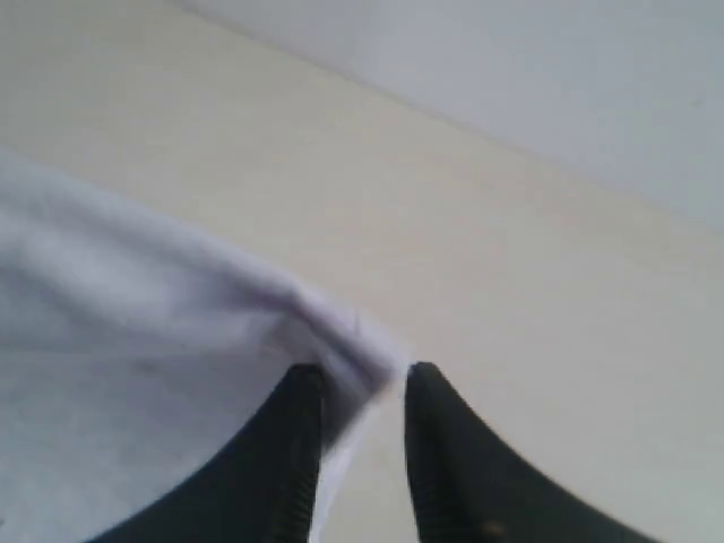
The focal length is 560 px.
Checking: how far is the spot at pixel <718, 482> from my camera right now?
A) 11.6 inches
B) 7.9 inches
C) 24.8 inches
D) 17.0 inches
A)
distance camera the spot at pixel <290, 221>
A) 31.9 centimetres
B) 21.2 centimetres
A)
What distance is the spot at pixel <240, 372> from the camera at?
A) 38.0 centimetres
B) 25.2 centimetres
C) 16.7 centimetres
B)
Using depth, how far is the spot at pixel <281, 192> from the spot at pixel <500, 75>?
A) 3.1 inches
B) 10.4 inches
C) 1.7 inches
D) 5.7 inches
D)
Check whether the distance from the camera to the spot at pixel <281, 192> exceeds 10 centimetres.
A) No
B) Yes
B)
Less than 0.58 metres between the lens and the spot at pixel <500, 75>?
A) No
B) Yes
B)
